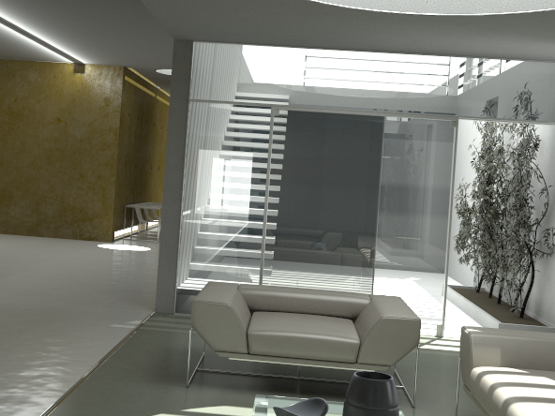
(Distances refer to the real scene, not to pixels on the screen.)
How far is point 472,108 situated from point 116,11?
4503 millimetres

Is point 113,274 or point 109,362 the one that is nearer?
point 109,362

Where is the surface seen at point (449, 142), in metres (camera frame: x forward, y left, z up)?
(8.04, -1.64, 0.63)

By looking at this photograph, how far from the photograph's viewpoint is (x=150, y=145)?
18756 mm

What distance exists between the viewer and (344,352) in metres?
5.38

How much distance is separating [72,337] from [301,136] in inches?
115

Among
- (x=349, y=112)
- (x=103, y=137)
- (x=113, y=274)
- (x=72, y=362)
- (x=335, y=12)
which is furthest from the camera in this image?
(x=103, y=137)

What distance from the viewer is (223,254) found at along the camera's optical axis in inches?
321

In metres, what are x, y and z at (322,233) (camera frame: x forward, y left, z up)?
(8.09, -0.44, -0.25)

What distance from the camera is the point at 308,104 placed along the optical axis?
8.10m

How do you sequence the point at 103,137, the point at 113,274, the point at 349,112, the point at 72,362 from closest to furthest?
the point at 72,362 → the point at 349,112 → the point at 113,274 → the point at 103,137

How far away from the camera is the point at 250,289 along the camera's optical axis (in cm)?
617

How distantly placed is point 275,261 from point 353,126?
151cm

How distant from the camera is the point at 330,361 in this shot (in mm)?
5421

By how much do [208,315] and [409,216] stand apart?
3.23 m

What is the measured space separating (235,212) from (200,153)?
0.68 meters

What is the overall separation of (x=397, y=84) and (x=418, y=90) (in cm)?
21

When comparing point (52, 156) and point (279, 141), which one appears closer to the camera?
point (279, 141)

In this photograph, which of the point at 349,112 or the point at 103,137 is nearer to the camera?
the point at 349,112

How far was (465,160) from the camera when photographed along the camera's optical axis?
515 inches

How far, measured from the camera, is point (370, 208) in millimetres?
8076

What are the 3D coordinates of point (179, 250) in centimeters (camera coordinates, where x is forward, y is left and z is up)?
(817, 97, -42)

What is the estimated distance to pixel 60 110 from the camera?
15.3 meters
